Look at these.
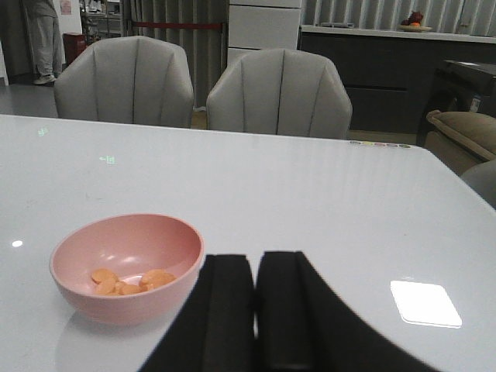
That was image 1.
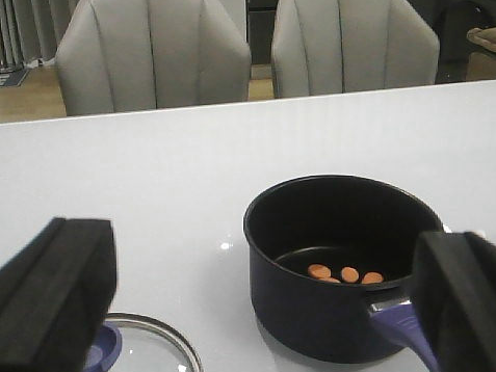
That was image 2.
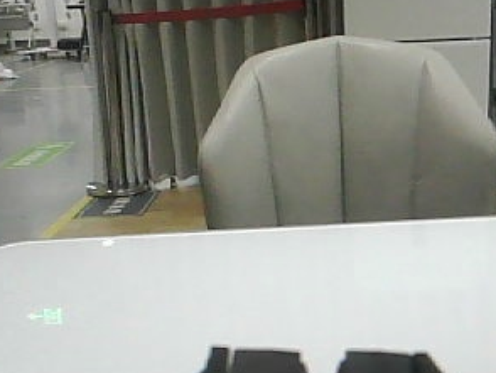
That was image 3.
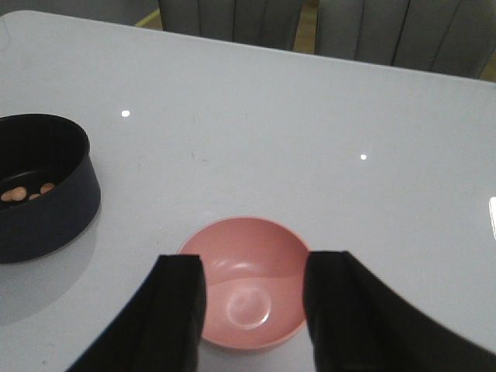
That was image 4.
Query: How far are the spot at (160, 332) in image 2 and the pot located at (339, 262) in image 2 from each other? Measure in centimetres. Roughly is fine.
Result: 19
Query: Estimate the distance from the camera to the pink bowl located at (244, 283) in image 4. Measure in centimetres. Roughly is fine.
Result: 39
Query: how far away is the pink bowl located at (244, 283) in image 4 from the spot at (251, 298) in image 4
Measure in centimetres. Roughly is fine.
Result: 2
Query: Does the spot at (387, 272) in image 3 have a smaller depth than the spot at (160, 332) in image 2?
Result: no
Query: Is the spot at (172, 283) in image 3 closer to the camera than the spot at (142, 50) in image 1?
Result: yes
